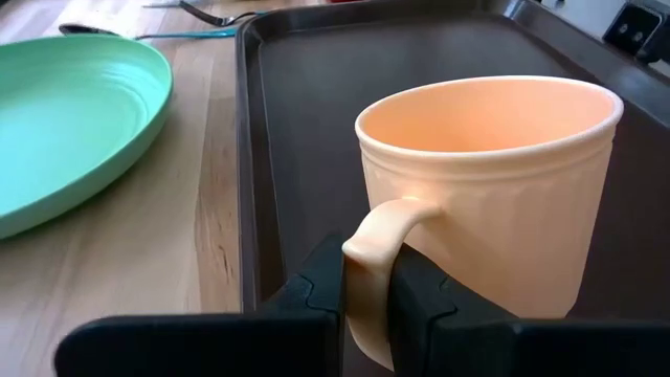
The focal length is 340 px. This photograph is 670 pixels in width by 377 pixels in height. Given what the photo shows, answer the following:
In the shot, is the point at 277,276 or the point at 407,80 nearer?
the point at 277,276

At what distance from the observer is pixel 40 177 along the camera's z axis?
250 millimetres

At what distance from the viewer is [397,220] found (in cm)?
9.3

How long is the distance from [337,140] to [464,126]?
141 millimetres

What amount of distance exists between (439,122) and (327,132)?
0.483 ft

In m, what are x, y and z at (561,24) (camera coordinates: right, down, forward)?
(0.245, -0.181, 0.365)

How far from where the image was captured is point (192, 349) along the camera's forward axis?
3.5cm

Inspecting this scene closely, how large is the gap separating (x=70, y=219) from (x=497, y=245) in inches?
10.47

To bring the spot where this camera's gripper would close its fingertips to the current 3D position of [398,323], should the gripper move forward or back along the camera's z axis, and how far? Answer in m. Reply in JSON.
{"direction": "back", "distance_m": 0.028}

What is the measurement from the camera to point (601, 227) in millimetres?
215

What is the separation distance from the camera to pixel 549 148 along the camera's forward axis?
88 mm

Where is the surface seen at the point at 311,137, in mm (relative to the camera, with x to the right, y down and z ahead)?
(-21, -44, 281)

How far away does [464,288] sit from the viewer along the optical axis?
2.70 inches

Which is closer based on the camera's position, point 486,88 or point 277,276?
point 486,88

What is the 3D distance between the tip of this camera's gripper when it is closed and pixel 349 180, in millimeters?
141

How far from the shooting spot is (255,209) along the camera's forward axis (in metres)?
0.220

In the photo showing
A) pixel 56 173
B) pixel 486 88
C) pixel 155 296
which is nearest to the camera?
pixel 486 88

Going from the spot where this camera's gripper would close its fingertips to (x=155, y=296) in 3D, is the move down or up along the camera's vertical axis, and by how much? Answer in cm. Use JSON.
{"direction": "down", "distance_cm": 4.2}

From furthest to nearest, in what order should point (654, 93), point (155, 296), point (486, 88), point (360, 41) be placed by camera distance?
1. point (360, 41)
2. point (654, 93)
3. point (155, 296)
4. point (486, 88)

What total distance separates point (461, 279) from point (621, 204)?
194 mm

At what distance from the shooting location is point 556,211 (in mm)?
98

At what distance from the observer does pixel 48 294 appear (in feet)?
0.642

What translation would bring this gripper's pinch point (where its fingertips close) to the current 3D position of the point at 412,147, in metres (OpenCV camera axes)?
(0.023, -0.038, 0.037)

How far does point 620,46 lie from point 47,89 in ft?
1.857

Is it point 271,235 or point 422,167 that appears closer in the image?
point 422,167

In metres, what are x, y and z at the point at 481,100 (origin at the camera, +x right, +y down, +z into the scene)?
(0.062, -0.039, 0.145)

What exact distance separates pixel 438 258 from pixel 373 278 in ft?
0.106
